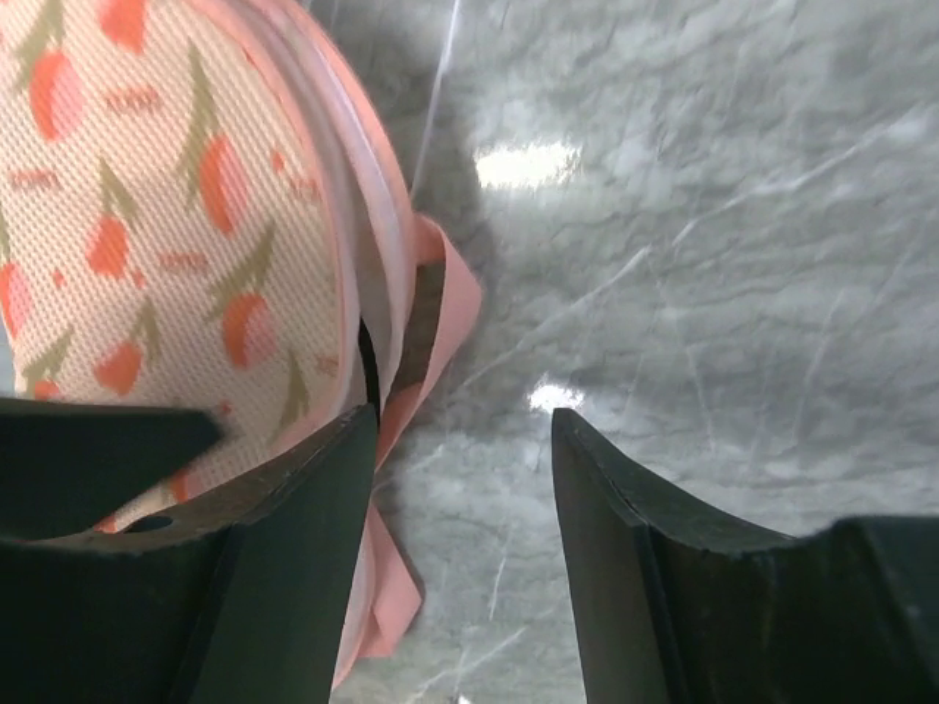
**Relative to my fingertips, how far to the side is the bag at x=216, y=242?**
left by 82 mm

**Along the gripper's pointing direction, how far is the fingertip plane from the thin black strap at x=373, y=389?**
36 mm

**After a 30 mm push forward along its pointing axis, is the end effector still shy of the bag at x=216, y=242?**
yes

